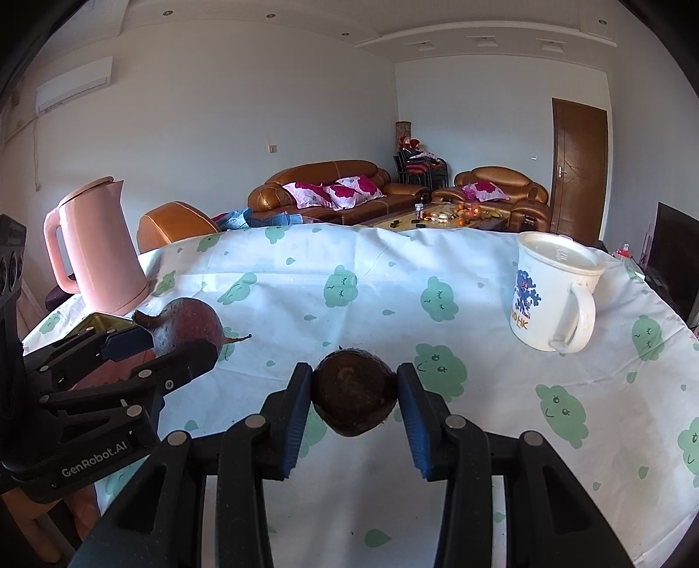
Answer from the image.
[INFO] measured distance the white cartoon mug located at [551, 316] to the smaller dark brown round fruit located at [353, 387]: 19.9 centimetres
[INFO] the smaller dark brown round fruit located at [353, 387] width: 3.8 centimetres
[INFO] the white cartoon mug-the smaller dark brown round fruit located at [353, 387] closer to camera: the smaller dark brown round fruit
